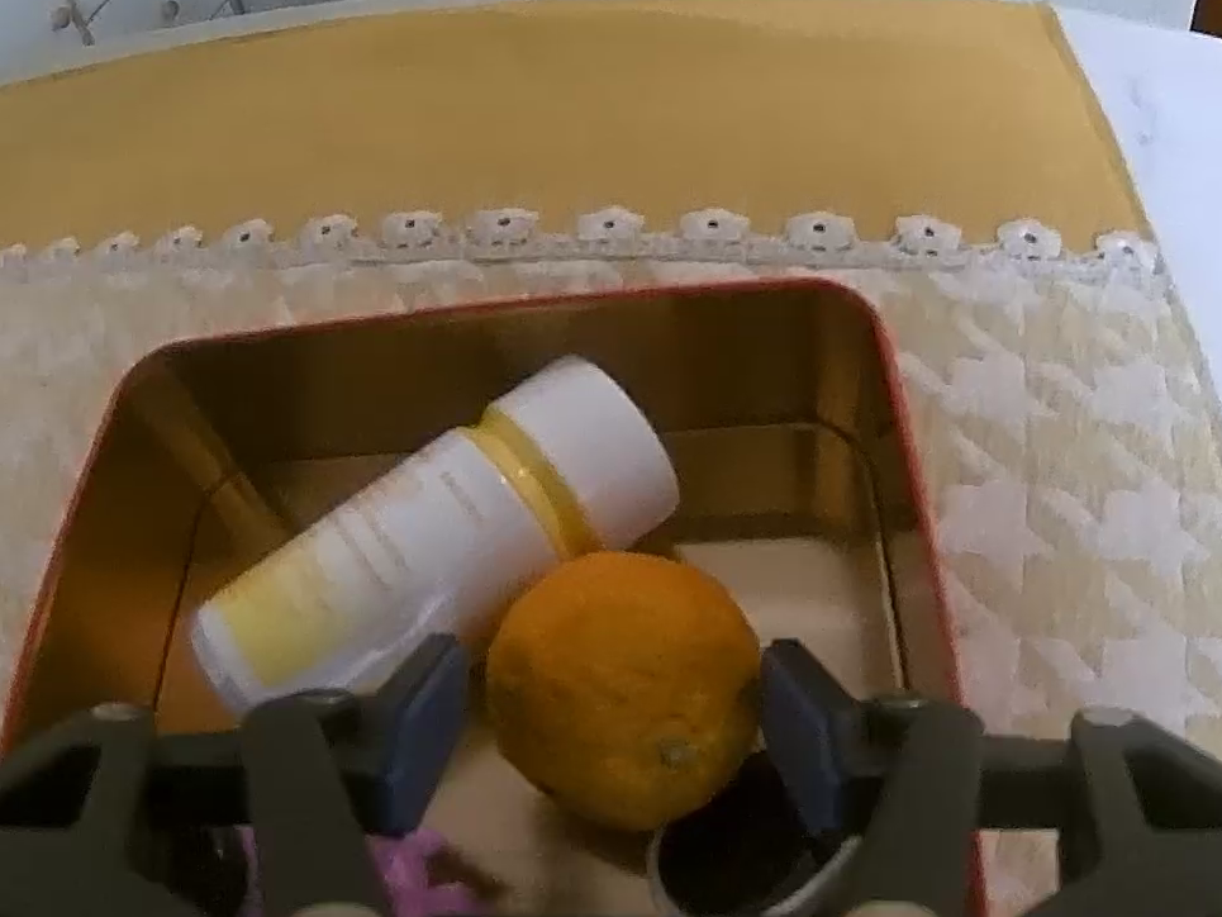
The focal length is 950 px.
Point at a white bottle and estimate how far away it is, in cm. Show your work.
Pixel: (437, 537)
Opposite edges: (216, 696), (645, 419)
Size in the image = √((645 − 216)² + (696 − 419)²) = 511 px
True size ≈ 10.5 cm
Depth = focal length × true size ÷ size in the image = 950 × 10.5 ÷ 511 = 19.5 cm
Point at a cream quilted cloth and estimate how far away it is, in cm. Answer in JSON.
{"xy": [1058, 436], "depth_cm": 23.8}
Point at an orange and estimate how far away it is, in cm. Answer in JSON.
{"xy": [627, 689], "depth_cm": 14.5}
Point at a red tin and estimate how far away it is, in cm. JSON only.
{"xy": [837, 386], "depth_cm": 21.4}
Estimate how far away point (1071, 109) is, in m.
0.323
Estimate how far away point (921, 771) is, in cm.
8.0
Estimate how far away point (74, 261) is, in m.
0.351
